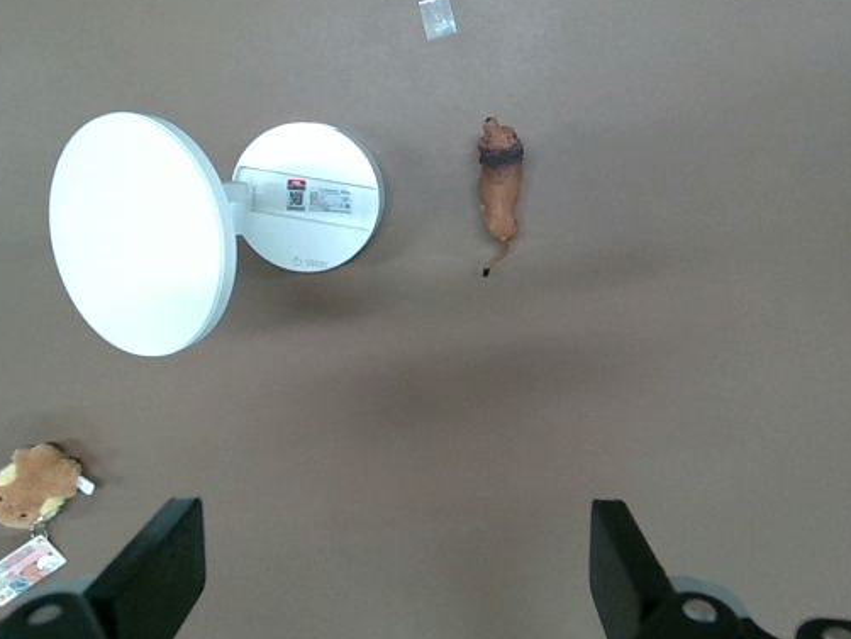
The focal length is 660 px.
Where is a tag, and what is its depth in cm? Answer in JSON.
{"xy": [34, 560], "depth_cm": 61.6}
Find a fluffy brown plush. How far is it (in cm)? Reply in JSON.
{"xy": [31, 488], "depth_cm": 57.2}
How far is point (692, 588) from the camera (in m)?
0.593
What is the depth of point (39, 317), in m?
0.574
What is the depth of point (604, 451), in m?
0.581
